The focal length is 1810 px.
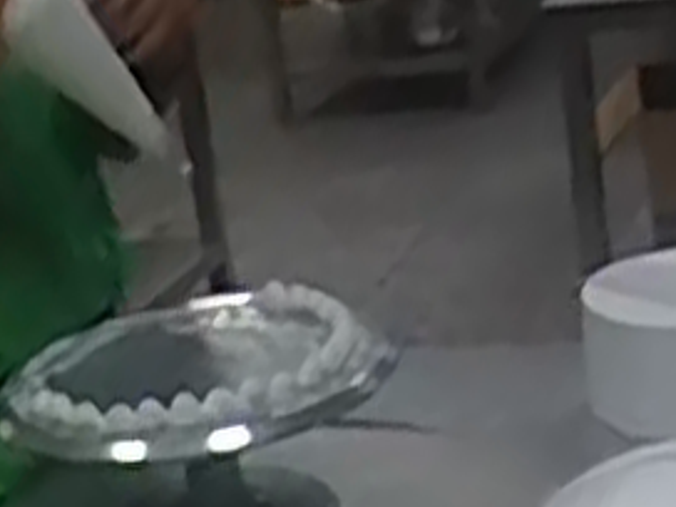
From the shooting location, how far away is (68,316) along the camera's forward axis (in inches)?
56.38

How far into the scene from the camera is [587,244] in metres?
2.598

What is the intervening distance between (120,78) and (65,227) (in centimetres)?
22.1

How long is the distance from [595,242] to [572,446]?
47.30 inches

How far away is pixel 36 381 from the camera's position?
4.077ft

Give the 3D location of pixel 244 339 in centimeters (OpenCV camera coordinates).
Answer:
(-6.4, 5.9, 124.5)

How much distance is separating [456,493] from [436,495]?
0.64 inches

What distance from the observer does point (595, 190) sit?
2.579m

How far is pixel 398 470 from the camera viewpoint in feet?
4.816

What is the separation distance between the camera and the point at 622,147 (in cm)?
267.5

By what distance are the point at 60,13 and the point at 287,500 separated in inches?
14.60

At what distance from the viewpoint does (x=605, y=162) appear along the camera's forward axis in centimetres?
260.3

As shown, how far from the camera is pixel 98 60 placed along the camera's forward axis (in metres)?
1.246

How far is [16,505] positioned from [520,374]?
16.22 inches

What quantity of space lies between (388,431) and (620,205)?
1.195 metres

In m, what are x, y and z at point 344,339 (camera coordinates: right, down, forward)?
(0.004, 0.059, 1.237)

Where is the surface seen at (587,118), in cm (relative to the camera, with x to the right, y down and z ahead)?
(34.7, -18.8, 251.4)

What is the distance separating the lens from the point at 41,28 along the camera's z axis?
1.218 meters
